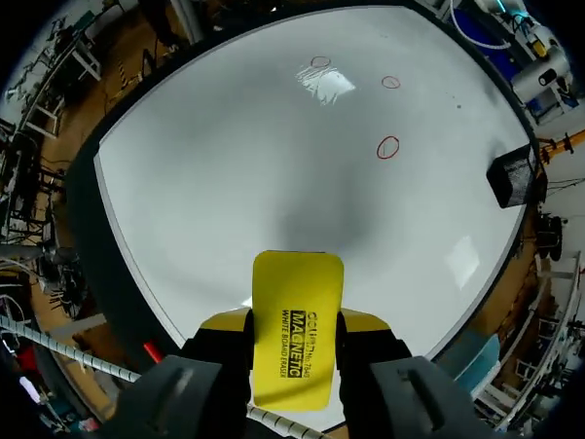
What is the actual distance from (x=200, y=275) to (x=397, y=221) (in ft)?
0.740

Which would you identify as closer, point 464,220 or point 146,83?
point 464,220

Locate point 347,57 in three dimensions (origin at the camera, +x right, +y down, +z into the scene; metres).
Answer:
(0.084, -0.249, 0.235)

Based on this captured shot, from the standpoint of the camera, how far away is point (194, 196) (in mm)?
211

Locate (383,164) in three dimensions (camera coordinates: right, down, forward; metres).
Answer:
(0.105, -0.063, 0.214)

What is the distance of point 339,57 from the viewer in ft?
0.769

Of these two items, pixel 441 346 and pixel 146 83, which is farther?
pixel 146 83

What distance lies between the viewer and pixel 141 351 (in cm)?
19.1

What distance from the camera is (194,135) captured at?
219 millimetres

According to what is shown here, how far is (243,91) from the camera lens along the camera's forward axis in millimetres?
226

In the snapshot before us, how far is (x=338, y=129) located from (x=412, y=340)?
0.274 meters

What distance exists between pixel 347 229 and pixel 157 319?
0.257 meters

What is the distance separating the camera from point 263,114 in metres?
0.222

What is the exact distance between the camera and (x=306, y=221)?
0.207m

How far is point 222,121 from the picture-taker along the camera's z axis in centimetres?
22.1

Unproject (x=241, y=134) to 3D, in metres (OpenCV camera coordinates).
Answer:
(-0.059, -0.098, 0.219)

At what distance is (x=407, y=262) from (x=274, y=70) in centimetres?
30.0

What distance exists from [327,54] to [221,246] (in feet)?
1.020

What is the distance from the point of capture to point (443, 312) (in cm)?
19.4

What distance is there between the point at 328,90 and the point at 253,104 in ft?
0.323

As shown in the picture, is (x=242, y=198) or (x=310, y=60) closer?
(x=242, y=198)
